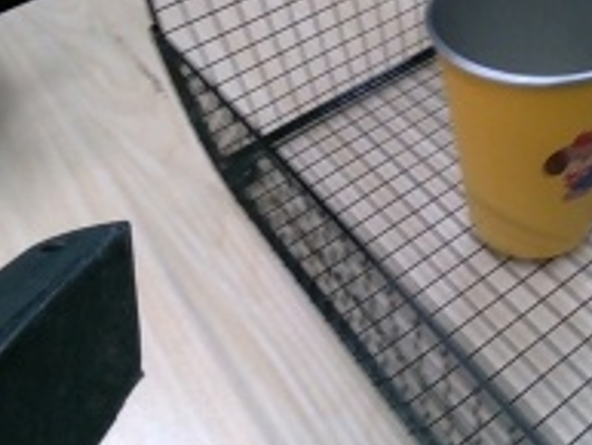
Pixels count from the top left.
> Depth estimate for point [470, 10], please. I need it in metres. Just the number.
0.269
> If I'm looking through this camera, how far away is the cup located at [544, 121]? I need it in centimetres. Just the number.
22.0
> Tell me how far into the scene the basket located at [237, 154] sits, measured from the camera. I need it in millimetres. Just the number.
378
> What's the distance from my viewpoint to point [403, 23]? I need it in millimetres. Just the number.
446
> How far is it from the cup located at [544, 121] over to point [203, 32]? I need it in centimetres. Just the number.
32.8
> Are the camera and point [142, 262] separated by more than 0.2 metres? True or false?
True.
